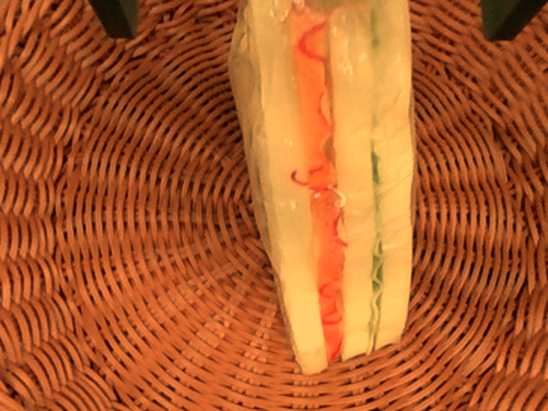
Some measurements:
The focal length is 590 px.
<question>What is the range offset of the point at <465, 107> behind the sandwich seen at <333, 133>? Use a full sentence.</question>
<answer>In this image, the point at <465, 107> is behind the sandwich seen at <333, 133> by roughly 10.8 cm.</answer>
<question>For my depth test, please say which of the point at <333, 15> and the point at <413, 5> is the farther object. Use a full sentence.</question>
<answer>Between the point at <333, 15> and the point at <413, 5>, the more distant from the lens is the point at <413, 5>.</answer>
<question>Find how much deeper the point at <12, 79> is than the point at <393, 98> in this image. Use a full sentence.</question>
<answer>The point at <12, 79> is farther from the camera than the point at <393, 98> by 5.3 cm.</answer>
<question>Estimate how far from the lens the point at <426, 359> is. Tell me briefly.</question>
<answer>The camera depth at the point at <426, 359> is 25.8 cm.</answer>
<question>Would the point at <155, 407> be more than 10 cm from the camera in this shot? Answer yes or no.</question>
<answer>Yes</answer>
